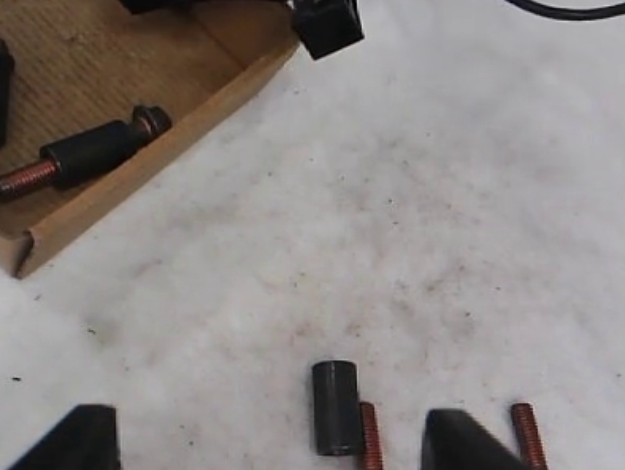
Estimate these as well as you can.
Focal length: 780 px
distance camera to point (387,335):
335 mm
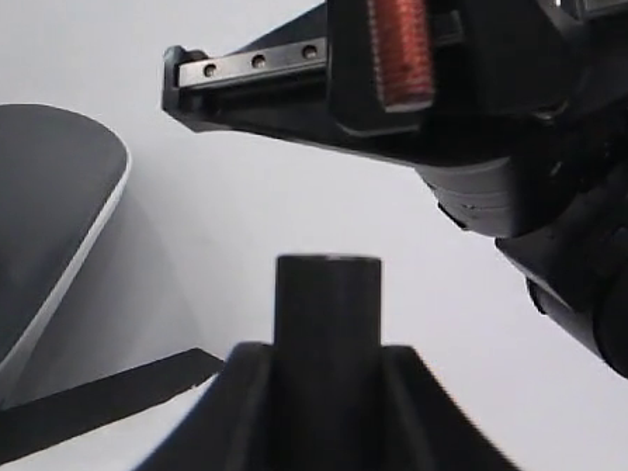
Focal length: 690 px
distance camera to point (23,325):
757 mm
